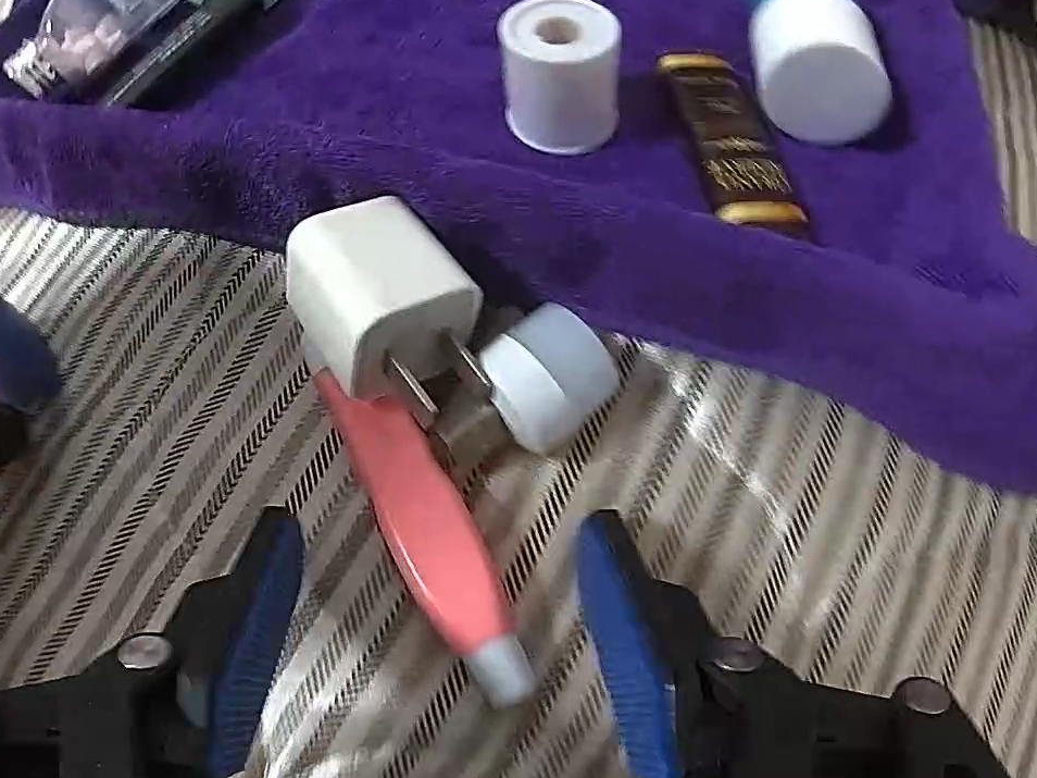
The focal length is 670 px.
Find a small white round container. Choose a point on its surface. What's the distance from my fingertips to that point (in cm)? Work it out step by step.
Where the fingertips would meet: at (446, 537), depth ≈ 12.9 cm
Small white round container: at (552, 375), depth ≈ 12.1 cm
Ahead = object depth - fingertip depth = 12.1 - 12.9 = -0.8 cm
Right of the fingertips ≈ 1.9 cm
Down from the fingertips ≈ -3.2 cm
Distance = √(ahead² + right² + down²) = √((-0.8)² + 1.9² + (-3.2)²) = 3.8 cm
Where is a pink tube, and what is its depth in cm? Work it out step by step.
Pixel: (429, 528)
Edge pixels: (389, 551), (468, 512)
Apparent size = √((468 - 389)² + (551 - 512)²) = 88 px
Real size ≈ 1.6 cm
Distance from the camera = focal length · real size / apparent size = 670 · 1.6 / 88 = 12.2 cm
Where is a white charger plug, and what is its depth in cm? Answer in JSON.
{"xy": [380, 298], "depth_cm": 11.5}
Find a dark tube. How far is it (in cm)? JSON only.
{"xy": [733, 150], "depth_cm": 14.5}
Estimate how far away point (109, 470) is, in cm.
14.6
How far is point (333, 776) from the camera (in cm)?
10.8
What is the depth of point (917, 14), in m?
0.149
